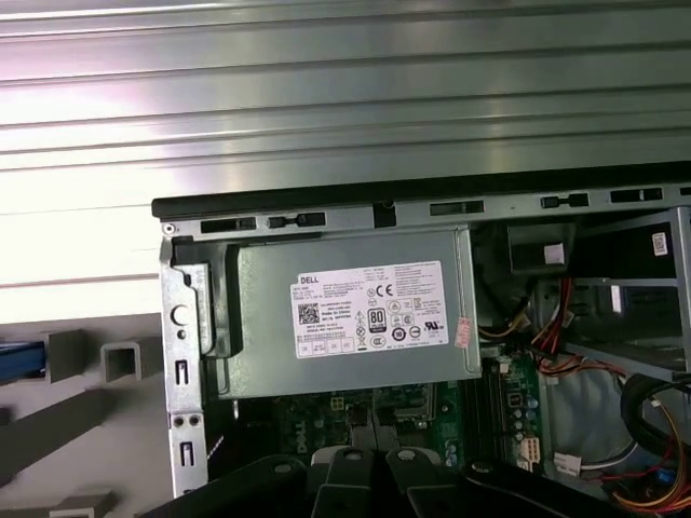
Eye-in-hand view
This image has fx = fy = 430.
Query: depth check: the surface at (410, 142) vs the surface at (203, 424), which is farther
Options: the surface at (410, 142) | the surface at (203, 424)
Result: the surface at (410, 142)
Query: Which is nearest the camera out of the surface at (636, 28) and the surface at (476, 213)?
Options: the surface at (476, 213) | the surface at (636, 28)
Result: the surface at (476, 213)
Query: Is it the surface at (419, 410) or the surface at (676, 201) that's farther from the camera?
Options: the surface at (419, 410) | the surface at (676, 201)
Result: the surface at (419, 410)
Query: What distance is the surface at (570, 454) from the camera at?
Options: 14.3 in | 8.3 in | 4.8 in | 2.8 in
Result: 14.3 in
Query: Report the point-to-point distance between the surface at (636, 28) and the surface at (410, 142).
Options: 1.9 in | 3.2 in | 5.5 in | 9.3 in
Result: 9.3 in
